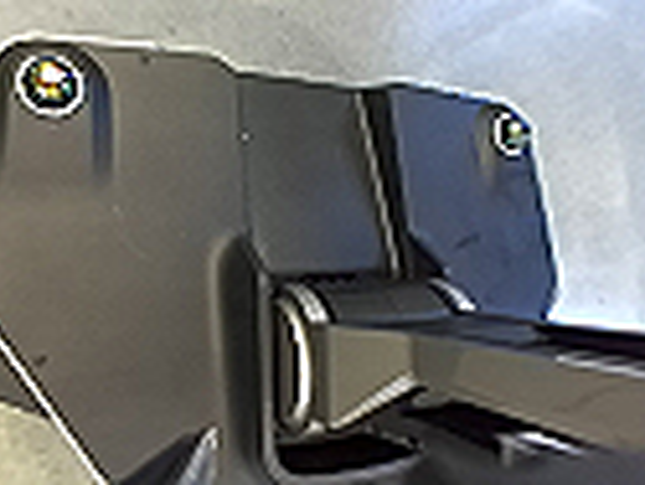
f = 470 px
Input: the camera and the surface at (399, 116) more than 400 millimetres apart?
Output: Yep.
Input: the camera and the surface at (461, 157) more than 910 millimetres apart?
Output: Nope.
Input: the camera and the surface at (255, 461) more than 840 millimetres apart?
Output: Nope.
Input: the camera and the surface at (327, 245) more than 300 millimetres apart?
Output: Yep.
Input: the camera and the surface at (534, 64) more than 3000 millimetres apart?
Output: Nope.
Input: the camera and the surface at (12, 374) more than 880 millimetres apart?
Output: Nope.
